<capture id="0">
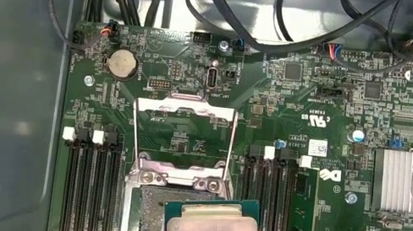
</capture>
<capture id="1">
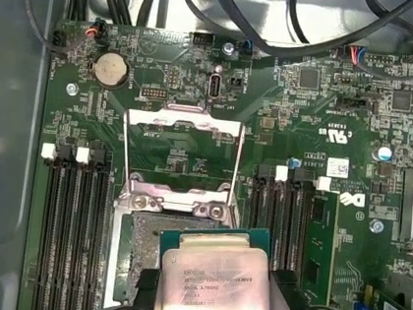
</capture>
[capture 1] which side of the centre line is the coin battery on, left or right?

Left

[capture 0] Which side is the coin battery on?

Left

